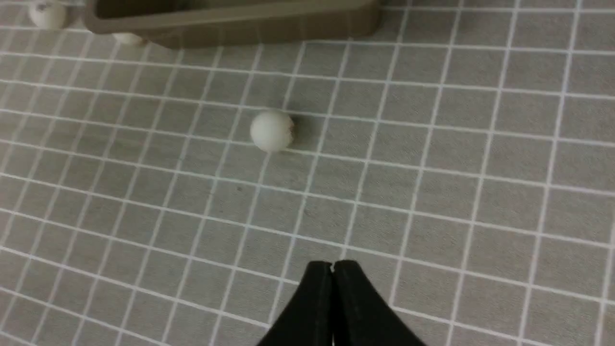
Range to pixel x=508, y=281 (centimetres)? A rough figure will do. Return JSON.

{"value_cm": 33}

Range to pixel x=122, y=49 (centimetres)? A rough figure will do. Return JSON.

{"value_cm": 54}

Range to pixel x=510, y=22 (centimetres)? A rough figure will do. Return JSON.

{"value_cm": 40}

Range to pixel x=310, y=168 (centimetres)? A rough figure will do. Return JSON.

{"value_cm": 41}

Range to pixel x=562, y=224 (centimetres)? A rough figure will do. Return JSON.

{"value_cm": 34}

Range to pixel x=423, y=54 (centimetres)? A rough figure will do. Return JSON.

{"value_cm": 41}

